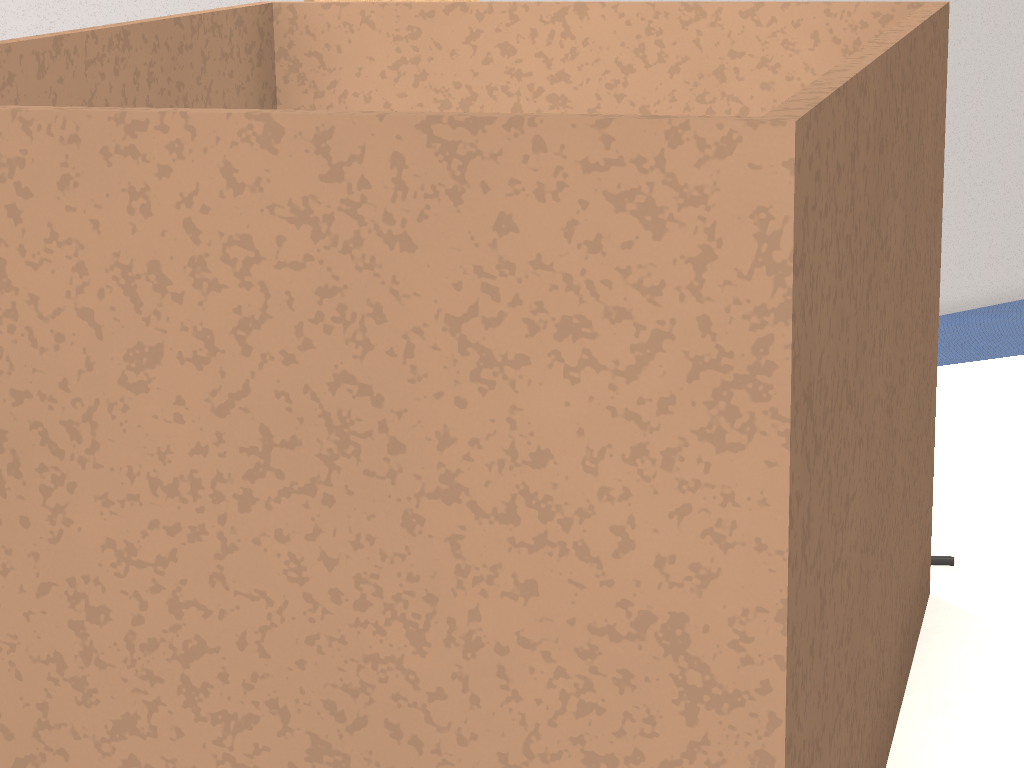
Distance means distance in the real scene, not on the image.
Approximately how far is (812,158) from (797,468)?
0.060 meters

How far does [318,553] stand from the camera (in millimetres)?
420

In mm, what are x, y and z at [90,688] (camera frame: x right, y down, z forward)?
(-90, 65, 443)

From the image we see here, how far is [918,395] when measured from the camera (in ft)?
2.234

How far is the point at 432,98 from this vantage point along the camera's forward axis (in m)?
0.782

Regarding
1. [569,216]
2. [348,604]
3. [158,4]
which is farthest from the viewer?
[158,4]

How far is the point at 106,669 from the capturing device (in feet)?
1.445

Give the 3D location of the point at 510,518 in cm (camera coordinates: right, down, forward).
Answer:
(0.0, 2.6, 40.7)

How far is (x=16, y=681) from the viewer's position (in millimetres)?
447

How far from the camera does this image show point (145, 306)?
41.8 cm

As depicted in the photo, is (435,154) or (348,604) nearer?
(435,154)

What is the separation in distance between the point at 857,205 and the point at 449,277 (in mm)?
123

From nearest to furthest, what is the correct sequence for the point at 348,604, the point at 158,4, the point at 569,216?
the point at 569,216 → the point at 348,604 → the point at 158,4

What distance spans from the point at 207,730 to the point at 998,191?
538.2cm

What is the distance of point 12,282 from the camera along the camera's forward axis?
425mm

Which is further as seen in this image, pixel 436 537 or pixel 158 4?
pixel 158 4

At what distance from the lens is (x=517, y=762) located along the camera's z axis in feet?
1.375

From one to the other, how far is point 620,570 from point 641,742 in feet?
0.117

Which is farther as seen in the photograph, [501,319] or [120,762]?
[120,762]

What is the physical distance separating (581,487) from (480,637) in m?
0.039

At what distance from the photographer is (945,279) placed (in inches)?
218.10

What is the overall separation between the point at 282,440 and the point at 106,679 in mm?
70

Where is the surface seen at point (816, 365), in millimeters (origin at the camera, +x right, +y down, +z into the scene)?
(62, -4, 420)
